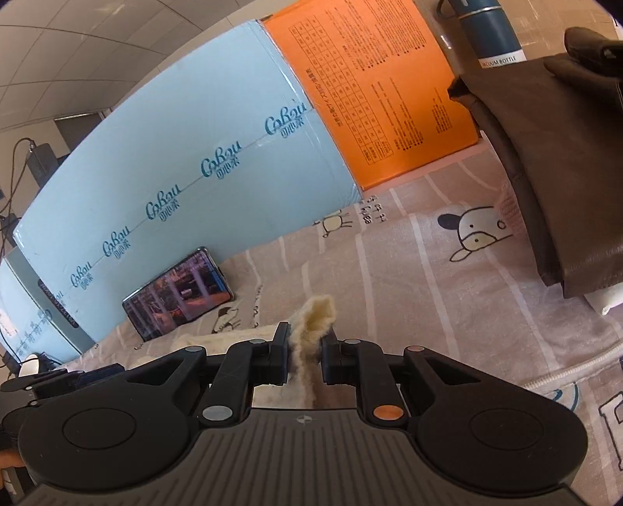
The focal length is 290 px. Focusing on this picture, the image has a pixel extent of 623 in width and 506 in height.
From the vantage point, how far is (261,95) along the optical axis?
29.0 centimetres

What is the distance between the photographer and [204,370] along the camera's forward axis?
0.09 meters

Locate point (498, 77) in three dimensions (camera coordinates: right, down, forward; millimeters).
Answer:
(135, -125, 136)

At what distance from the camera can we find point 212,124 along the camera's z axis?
29.3 cm

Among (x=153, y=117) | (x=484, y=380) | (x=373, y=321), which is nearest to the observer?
(x=484, y=380)

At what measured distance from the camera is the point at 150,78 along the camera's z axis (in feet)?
10.18

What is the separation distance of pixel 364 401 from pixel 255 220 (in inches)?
11.78

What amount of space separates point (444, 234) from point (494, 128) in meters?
0.09

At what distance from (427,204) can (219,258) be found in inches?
9.80

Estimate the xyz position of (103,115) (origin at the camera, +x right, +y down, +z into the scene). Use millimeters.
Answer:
(-2899, -2097, 3147)

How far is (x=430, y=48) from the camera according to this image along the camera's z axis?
0.28 m

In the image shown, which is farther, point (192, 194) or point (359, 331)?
point (192, 194)

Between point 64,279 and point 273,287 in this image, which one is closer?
point 273,287

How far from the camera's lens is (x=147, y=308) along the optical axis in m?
0.34

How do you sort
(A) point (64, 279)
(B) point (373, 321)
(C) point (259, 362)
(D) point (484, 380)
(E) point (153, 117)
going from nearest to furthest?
(D) point (484, 380), (C) point (259, 362), (B) point (373, 321), (E) point (153, 117), (A) point (64, 279)

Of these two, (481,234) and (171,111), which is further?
(171,111)

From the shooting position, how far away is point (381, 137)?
0.36 m

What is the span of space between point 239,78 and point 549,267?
33.0 cm

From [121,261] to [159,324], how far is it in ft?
0.32

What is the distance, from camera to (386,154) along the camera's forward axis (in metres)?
0.37

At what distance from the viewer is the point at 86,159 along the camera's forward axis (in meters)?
0.28

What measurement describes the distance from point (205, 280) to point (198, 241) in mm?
49

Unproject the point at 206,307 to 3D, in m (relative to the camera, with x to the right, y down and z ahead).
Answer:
(-0.114, 0.059, 0.335)
